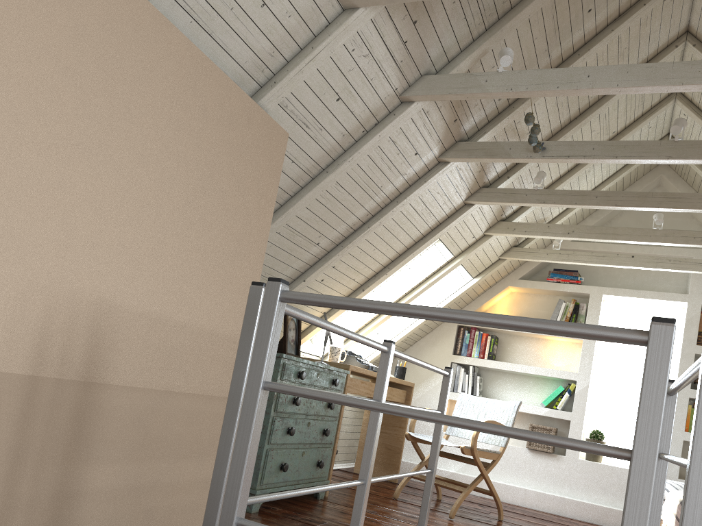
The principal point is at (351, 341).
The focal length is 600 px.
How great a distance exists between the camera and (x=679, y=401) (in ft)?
14.8

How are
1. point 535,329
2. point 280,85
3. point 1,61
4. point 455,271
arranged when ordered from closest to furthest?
point 535,329 → point 1,61 → point 280,85 → point 455,271

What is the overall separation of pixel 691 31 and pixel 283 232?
2.47 meters

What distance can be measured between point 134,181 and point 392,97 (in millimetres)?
1285

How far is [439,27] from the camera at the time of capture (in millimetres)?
2277

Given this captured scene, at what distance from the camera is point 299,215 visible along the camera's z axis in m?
2.82

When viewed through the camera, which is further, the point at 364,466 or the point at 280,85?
the point at 280,85

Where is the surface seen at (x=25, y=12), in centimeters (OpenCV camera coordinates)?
(-69, -69, 127)

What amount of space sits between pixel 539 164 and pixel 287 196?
5.96ft

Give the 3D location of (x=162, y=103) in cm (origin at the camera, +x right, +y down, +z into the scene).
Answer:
(-52, -65, 166)

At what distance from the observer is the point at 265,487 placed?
115 inches

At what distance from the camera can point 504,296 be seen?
5.34 metres

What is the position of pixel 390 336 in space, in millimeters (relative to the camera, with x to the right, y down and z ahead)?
(325, -39, 4973)

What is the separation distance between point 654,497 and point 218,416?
53.2 inches

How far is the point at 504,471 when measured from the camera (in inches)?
194

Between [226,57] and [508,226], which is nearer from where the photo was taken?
[226,57]

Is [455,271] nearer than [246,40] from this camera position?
No

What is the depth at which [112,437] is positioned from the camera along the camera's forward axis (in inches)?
65.0

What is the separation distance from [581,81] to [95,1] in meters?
1.64

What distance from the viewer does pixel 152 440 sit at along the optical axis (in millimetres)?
1795

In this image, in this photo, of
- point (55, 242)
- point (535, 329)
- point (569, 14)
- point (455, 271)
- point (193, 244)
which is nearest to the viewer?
point (535, 329)

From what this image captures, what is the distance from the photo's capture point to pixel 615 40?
2.98 meters

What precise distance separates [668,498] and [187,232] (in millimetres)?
2632
